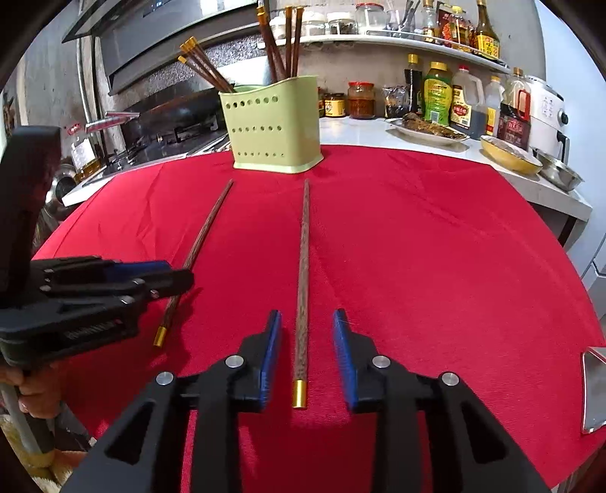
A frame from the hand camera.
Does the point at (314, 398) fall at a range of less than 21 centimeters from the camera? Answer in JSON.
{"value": true}
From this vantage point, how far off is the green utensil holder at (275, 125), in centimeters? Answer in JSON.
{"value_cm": 27.5}
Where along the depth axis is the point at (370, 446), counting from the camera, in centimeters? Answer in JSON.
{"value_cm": 8.5}
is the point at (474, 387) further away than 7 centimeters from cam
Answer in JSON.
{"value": true}
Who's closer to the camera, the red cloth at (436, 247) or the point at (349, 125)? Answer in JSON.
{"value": "red cloth at (436, 247)"}
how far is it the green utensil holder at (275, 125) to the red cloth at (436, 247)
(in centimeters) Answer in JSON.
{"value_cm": 24.7}
